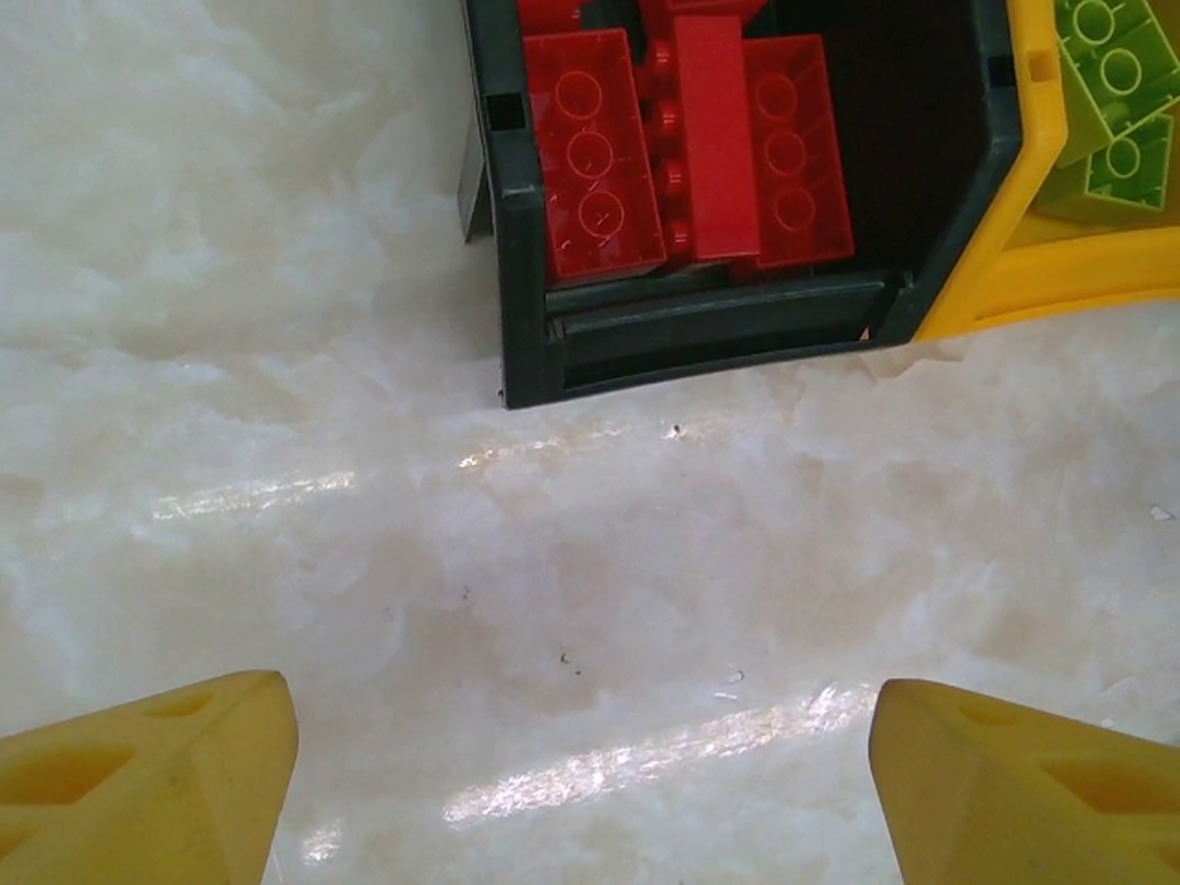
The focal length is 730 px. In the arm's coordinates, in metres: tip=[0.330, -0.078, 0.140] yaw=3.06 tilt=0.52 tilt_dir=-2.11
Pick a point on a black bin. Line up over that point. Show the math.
Black bin: pixel (520, 277)
Going straight down, the gripper lands at: (479, 568)
Error right in the image: about 0.001 m
Error up in the image: about 0.071 m
Image right, in the arm's axes = (cos(yaw), sin(yaw)) = (cos(3.06), sin(3.06)) = (-0.997, 0.082)
Image up, in the arm's axes = (-sin(yaw), cos(yaw)) = (-0.082, -0.997)
Move = error right * image right + error up * image up = 0.001 * (-0.997, 0.082) + 0.071 * (-0.082, -0.997) = (-0.007, -0.071) m
Target = tip + move = (0.330, -0.078) + (-0.007, -0.071) = (0.323, -0.149) m
Length of the move = sqrt((-0.007)^2 + (-0.071)^2) = 0.071 m
Lined up already (within 0.02 m)? 0.071 >= 0.02, so no
